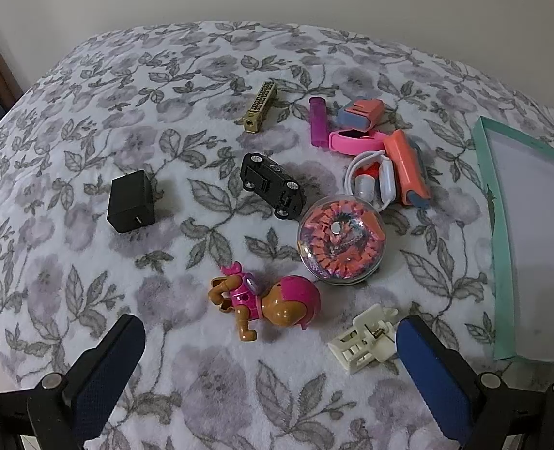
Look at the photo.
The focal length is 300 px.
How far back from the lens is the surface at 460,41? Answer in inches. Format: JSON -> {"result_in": 15.5}
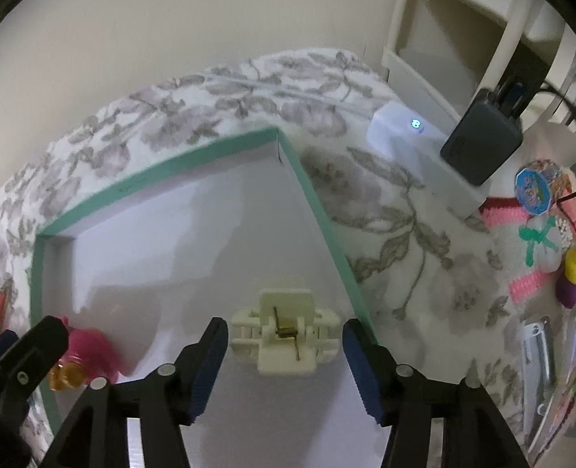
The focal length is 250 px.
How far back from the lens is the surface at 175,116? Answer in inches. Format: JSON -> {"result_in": 8.5}
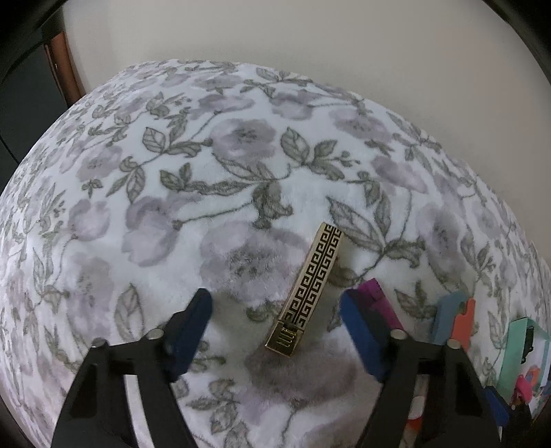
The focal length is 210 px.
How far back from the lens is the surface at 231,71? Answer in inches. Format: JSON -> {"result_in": 9.8}
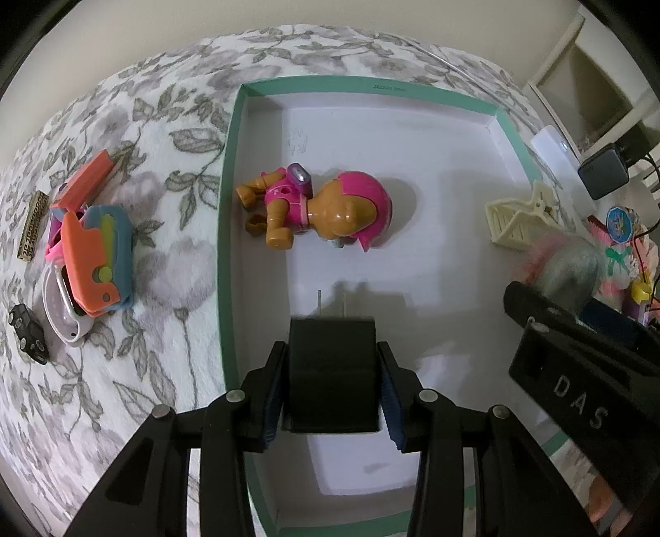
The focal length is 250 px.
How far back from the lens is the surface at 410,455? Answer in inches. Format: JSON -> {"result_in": 4.7}
